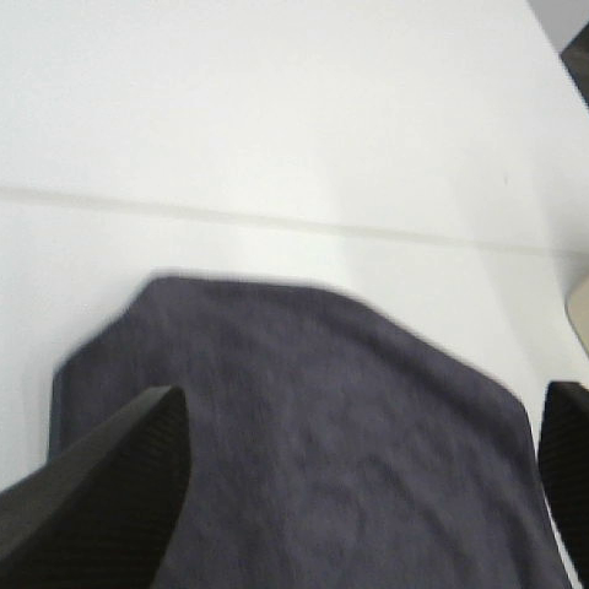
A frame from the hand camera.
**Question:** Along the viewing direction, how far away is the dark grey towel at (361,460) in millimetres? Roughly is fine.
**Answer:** 401 millimeters

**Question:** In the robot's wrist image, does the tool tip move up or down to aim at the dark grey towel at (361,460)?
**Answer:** down

